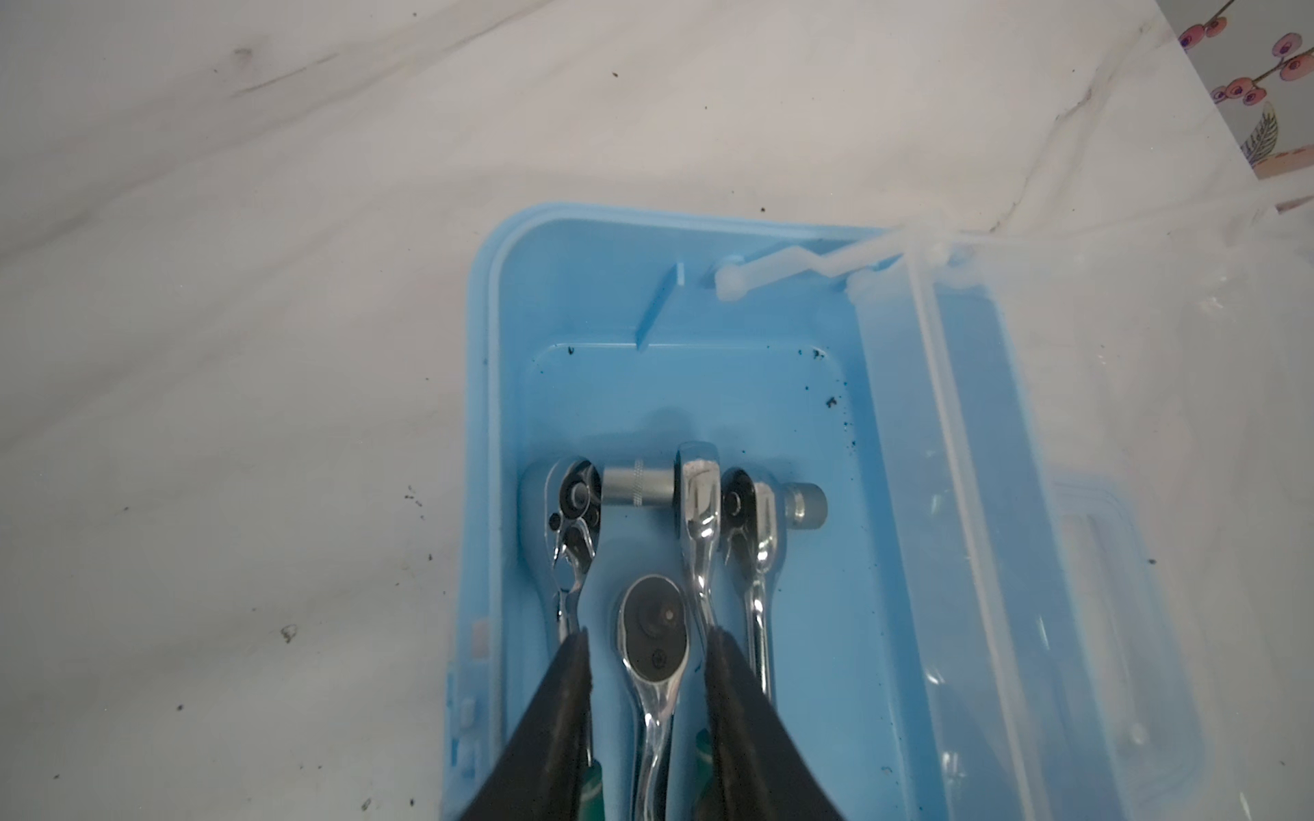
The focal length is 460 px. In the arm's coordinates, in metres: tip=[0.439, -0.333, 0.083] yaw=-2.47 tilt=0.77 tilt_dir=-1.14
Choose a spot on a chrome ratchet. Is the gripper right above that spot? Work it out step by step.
Chrome ratchet: at (651, 611)
Where the gripper would land: (602, 616)
Gap right in the image ≈ 0.015 m
Gap up in the image ≈ 0.002 m
Image right, in the arm's axes = (cos(yaw), sin(yaw)) = (cos(-2.47), sin(-2.47)) = (-0.783, -0.622)
Image up, in the arm's axes = (-sin(yaw), cos(yaw)) = (0.622, -0.783)
Move = gap right × image right + gap up × image up = 0.015 × (-0.783, -0.622) + 0.002 × (0.622, -0.783) = (-0.011, -0.011) m
Goal = tip + move = (0.439, -0.333) + (-0.011, -0.011) = (0.428, -0.344) m
Length of the move = √((-0.011)² + (-0.011)²) = 0.016 m
Lined up (within 0.02 m)? 0.016 < 0.02, so yes
